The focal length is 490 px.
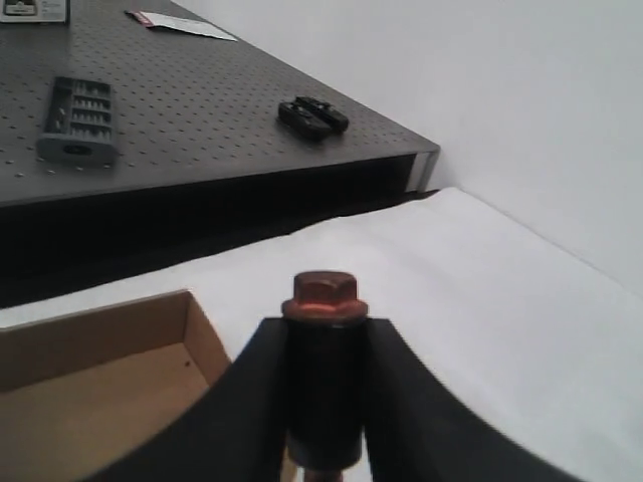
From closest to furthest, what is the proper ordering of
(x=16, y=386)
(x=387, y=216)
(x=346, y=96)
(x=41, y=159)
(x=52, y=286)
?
1. (x=16, y=386)
2. (x=52, y=286)
3. (x=41, y=159)
4. (x=387, y=216)
5. (x=346, y=96)

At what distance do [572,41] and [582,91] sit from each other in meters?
0.07

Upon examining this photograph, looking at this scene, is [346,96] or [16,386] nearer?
[16,386]

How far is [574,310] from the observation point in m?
0.59

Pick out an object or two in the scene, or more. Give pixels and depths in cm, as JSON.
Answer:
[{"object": "copper bolt", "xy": [324, 293], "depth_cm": 11.1}, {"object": "black sleeve", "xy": [324, 403], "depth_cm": 10.7}]

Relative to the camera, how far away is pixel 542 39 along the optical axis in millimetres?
705

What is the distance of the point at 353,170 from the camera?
2.283ft

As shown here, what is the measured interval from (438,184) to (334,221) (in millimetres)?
312

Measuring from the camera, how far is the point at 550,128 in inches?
28.03

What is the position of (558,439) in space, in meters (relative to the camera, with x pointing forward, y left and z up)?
(0.409, -0.192, -0.180)

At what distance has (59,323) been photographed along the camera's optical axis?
1.035 ft

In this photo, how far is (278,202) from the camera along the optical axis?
619 mm

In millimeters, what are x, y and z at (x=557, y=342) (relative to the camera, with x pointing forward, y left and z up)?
(527, -247, -130)

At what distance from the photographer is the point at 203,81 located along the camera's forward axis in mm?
827

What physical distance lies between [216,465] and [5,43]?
848mm

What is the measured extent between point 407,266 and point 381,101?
455 mm

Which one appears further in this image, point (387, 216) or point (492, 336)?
point (387, 216)

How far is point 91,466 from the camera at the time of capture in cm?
28.9
